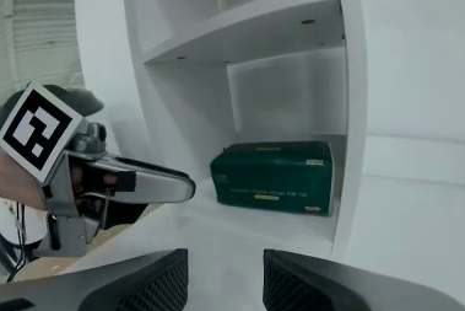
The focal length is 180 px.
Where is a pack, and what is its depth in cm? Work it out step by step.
Pixel: (272, 175)
Edge pixels: (211, 178), (333, 178)
Size in the image = 333 − 211 = 122 px
True size ≈ 16.0 cm
Distance = focal length × true size / size in the image = 180 × 16.0 / 122 = 23.6 cm
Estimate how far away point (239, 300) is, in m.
0.151
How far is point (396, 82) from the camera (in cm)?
26.5
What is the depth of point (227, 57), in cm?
30.6
